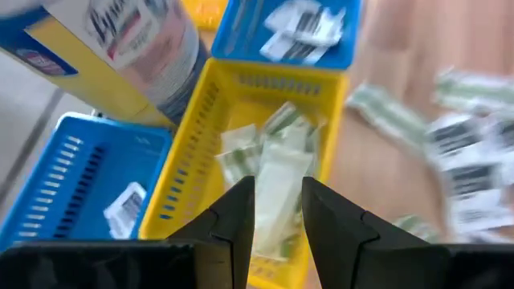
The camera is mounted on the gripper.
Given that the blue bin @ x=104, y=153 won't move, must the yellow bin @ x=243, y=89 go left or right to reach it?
left

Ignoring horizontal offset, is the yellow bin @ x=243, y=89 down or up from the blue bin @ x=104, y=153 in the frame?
up

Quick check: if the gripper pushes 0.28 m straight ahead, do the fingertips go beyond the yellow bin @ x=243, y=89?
yes

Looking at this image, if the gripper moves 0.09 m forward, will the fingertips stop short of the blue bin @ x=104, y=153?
yes

